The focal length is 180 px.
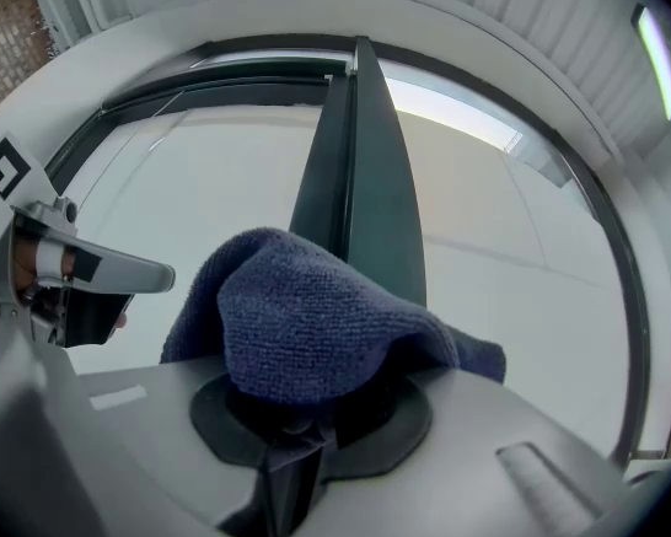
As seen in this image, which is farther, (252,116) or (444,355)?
(252,116)

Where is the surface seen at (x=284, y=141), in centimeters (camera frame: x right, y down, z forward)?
(-9.2, -23.6, 29.4)

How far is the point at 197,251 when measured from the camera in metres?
0.206

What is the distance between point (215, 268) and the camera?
0.070m

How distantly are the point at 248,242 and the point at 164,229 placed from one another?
0.852 ft

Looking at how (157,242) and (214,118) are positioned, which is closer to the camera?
(157,242)

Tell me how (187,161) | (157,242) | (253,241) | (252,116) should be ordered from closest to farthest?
(253,241), (157,242), (187,161), (252,116)

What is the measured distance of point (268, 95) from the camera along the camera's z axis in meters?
0.306

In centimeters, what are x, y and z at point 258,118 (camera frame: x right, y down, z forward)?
(-16.4, -32.9, 31.4)

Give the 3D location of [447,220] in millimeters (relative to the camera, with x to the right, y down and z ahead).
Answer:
(182, -73, 275)

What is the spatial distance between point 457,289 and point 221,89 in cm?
60.0

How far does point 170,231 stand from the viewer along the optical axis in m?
0.208

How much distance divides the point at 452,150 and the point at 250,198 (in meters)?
0.450

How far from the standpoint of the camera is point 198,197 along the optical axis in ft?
0.764

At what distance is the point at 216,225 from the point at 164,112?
19.51 inches

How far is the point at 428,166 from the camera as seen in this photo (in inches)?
12.42

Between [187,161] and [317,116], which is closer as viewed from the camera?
[187,161]

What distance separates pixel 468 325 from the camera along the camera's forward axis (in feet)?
0.735

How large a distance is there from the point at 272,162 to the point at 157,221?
0.693 feet

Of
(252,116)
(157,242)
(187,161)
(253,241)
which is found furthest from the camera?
(252,116)

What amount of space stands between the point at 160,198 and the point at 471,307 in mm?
510

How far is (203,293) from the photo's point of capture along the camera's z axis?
0.229 ft

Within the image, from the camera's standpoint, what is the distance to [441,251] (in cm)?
25.4
